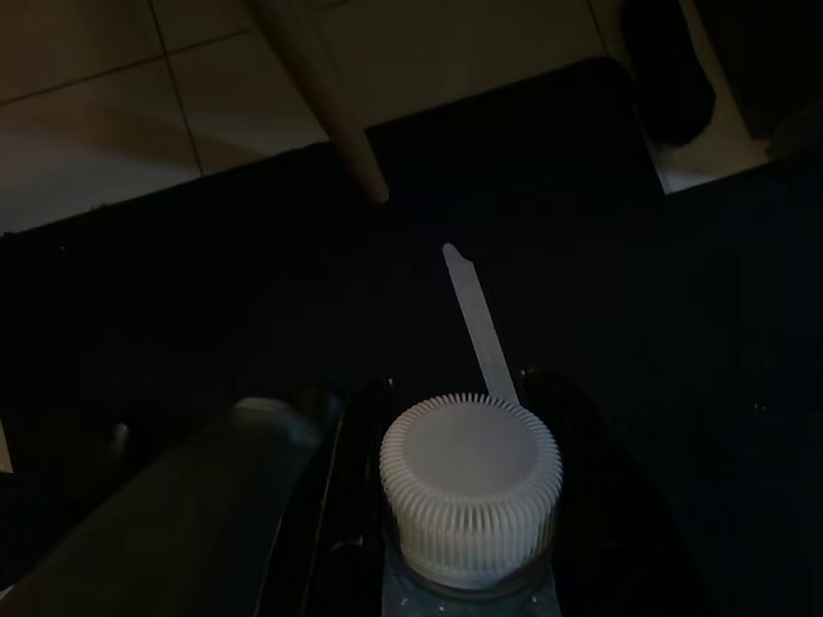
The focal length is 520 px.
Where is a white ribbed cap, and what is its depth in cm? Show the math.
Position in the image: (470, 462)
Opposite edges: (471, 395), (471, 588)
Span in pixels = 588 - 395 = 193 px
Actual span ≈ 2.8 cm
Distance from the camera = focal length * actual span / span in pixels = 520 * 2.8 / 193 = 7.5 cm
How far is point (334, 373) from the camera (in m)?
0.631
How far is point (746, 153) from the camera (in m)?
0.639
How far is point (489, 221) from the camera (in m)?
0.641
